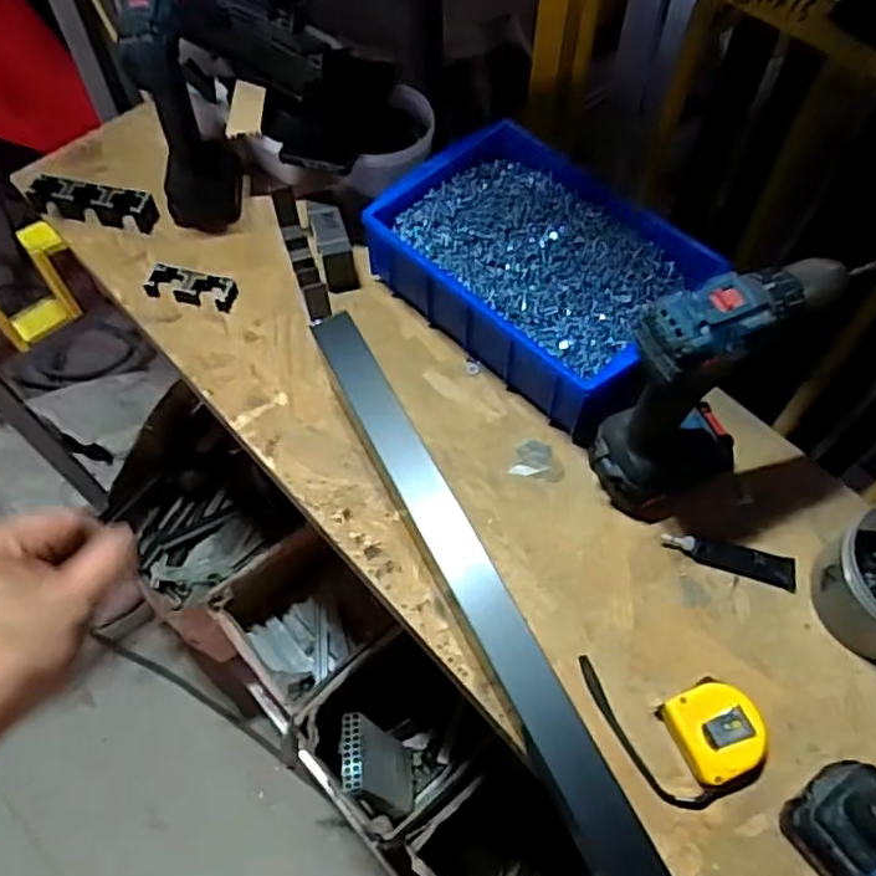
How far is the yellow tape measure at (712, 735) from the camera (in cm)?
55.3
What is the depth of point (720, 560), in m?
0.61
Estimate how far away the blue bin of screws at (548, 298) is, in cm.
72.3
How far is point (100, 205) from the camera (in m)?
0.80
